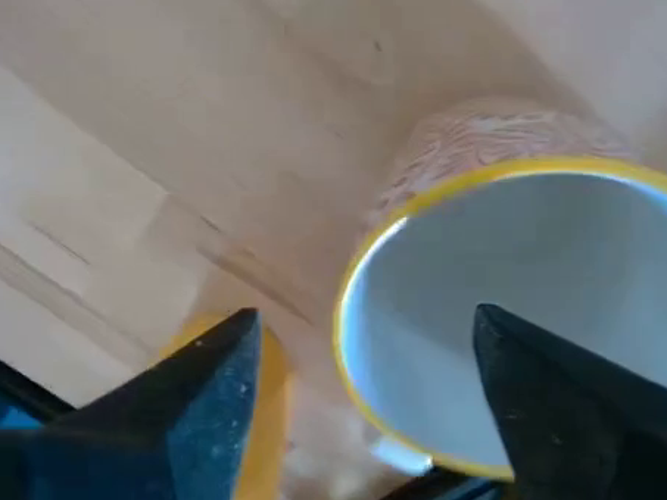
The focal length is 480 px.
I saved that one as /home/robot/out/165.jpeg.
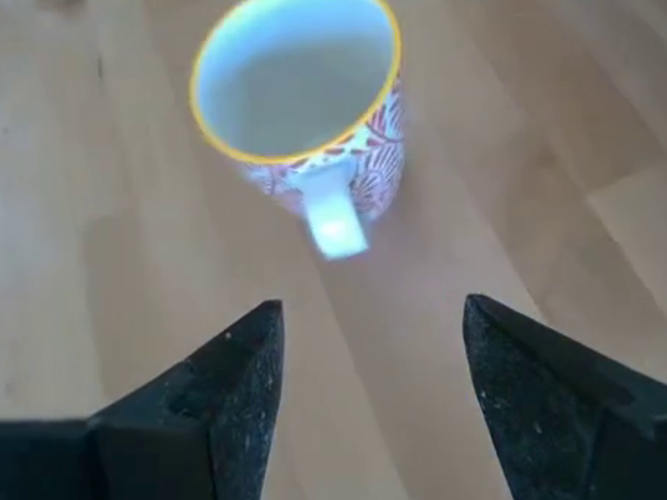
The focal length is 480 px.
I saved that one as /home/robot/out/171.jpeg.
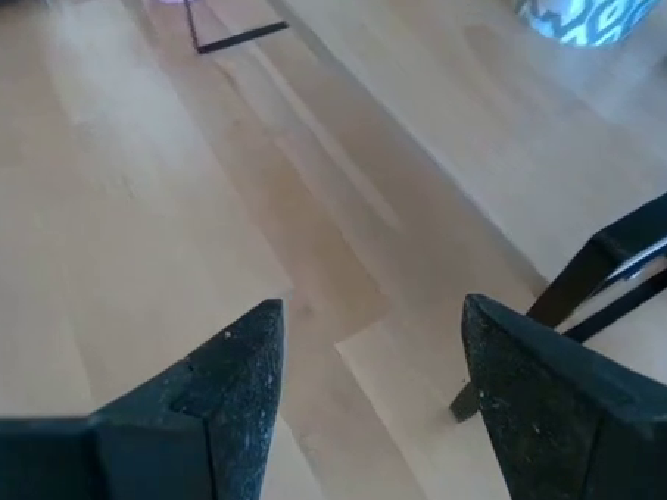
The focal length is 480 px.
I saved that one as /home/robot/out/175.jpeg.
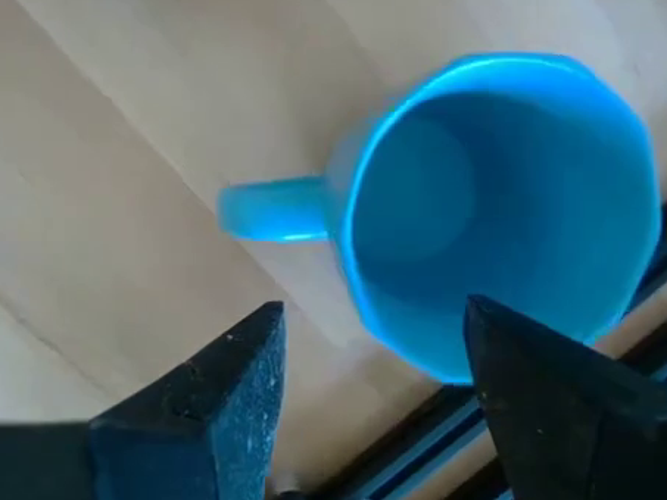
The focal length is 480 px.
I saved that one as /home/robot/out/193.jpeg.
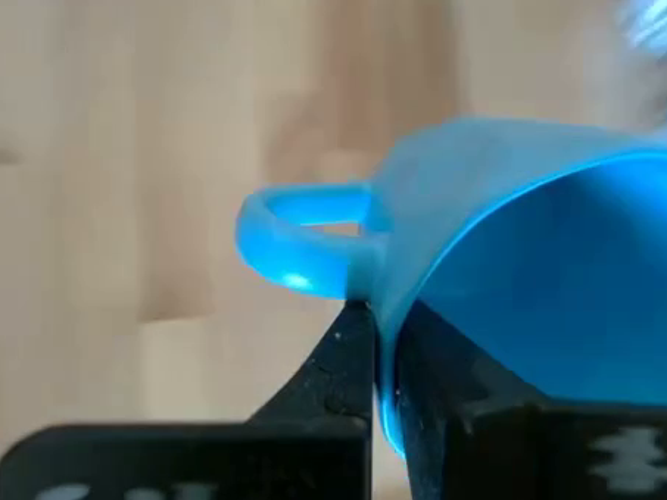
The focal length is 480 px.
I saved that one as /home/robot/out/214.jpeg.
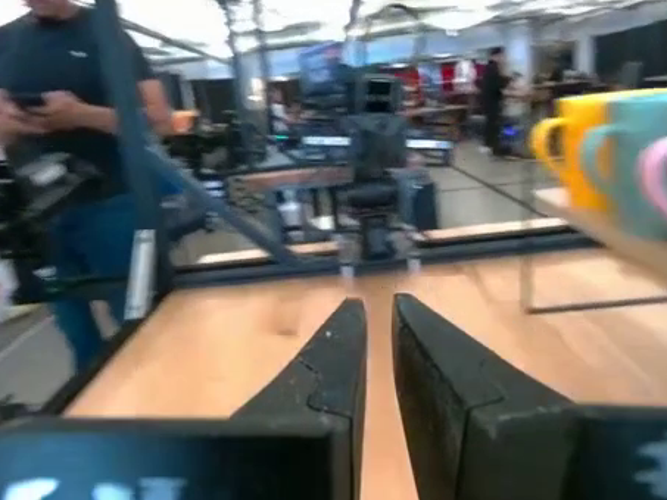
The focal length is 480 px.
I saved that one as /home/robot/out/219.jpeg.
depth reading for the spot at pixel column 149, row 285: 74.9 cm.
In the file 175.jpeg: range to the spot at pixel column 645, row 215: 13.5 cm.
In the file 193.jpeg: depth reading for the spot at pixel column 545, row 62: 11.8 cm.
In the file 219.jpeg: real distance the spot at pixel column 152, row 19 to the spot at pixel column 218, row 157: 180.6 cm.
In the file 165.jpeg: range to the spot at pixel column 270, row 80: 18.9 cm.
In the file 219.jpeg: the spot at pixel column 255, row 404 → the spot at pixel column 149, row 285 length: 74.1 cm.
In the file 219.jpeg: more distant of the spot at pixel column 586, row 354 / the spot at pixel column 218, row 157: The spot at pixel column 218, row 157.
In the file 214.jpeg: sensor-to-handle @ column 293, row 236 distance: 11.2 cm.
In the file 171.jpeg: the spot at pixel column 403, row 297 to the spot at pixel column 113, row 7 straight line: 32.9 cm.
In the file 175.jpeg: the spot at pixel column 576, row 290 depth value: 14.9 cm.
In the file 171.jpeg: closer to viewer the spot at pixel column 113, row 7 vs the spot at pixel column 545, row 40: The spot at pixel column 545, row 40.
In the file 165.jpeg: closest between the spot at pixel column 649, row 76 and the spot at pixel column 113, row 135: The spot at pixel column 649, row 76.
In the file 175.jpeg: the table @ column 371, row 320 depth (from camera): 31.2 cm.
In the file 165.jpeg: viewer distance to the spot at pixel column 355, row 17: 17.2 cm.
